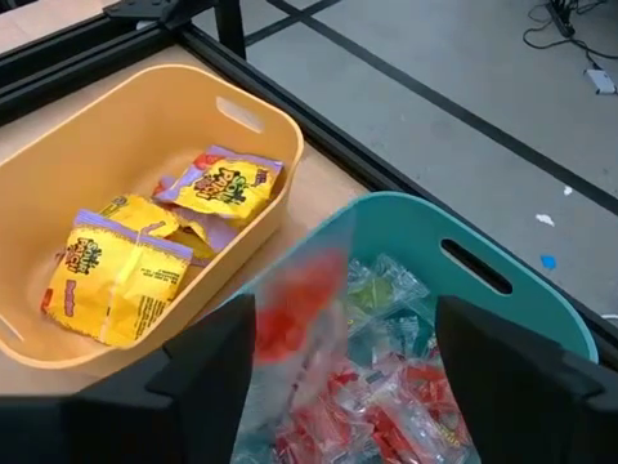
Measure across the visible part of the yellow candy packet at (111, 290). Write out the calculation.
True size: about 7.2 cm
Edge pixels: (93, 337), (135, 232)
Apparent size = sqrt((135 - 93)^2 + (337 - 232)^2) = 113 px
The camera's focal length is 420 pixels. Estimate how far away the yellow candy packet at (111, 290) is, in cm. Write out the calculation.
Distance from the camera = focal length * true size / apparent size = 420 * 7.2 / 113 = 26.8 cm
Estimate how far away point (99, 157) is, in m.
0.299
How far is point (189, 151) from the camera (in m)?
0.351
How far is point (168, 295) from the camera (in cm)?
26.2
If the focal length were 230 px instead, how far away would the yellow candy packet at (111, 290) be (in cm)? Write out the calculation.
Distance from the camera = focal length * true size / apparent size = 230 * 7.2 / 113 = 14.7 cm
